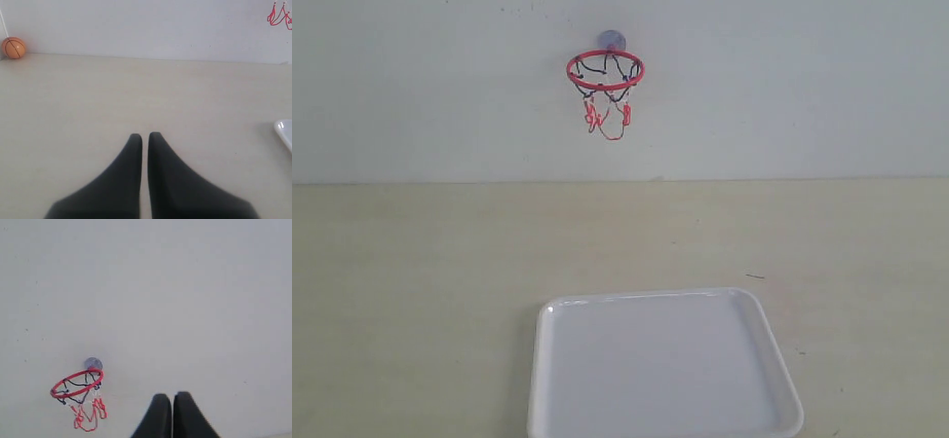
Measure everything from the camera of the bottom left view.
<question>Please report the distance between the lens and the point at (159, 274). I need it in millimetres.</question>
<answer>656 mm or so.</answer>
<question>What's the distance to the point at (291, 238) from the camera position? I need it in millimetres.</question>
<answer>The depth is 589 mm.</answer>
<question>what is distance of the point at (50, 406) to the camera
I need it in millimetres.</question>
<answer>Approximately 768 mm.</answer>
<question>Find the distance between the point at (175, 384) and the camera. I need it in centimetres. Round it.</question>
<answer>69 cm.</answer>
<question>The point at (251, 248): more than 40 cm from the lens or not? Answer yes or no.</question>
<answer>Yes</answer>
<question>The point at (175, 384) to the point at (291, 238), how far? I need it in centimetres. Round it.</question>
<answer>~36 cm</answer>
